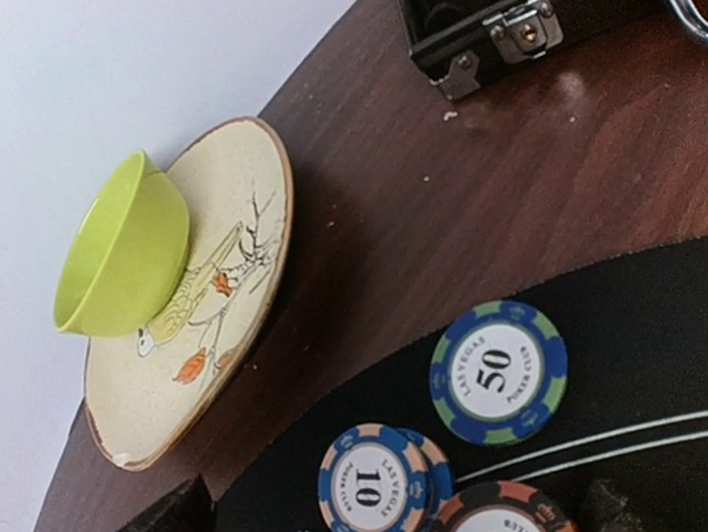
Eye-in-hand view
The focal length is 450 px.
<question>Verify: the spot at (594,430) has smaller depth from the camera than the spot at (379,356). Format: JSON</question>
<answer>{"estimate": true}</answer>
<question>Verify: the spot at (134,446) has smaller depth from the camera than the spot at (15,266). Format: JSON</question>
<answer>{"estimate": true}</answer>
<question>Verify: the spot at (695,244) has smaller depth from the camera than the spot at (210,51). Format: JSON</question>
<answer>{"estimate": true}</answer>
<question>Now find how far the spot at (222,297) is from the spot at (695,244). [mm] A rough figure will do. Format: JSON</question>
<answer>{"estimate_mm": 193}</answer>
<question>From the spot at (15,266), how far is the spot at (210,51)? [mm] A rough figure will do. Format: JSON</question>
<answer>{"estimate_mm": 198}</answer>
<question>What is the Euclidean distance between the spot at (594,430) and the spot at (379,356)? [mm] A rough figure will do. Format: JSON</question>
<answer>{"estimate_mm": 76}</answer>
